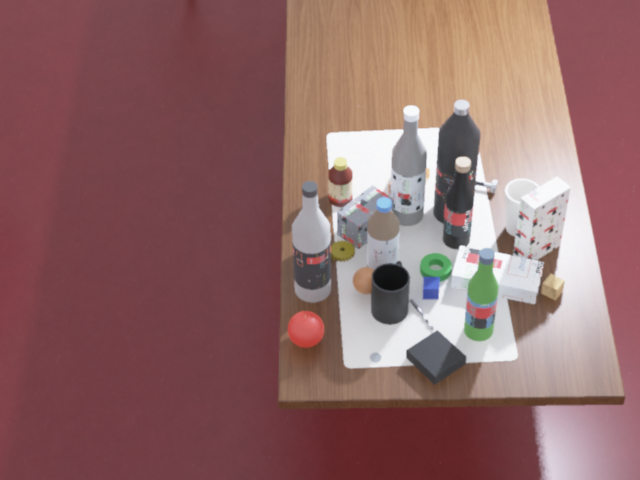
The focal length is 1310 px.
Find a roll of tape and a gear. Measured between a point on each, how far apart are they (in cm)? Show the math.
Roll of tape: at (436, 261), depth ≈ 277.8 cm
Gear: at (342, 251), depth ≈ 280.3 cm
Offset in the image plane ≈ 20.0 cm
Depth offset = 280.3 - 277.8 = 2.5 cm
Distance = √(offset in the image plane² + depth offset²) = √(20.0² + 2.5²) = 20.2 cm
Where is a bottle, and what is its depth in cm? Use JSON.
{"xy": [454, 147], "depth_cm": 269.4}
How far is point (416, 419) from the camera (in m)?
3.259
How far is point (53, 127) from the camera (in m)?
4.016
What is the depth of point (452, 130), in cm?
268.6
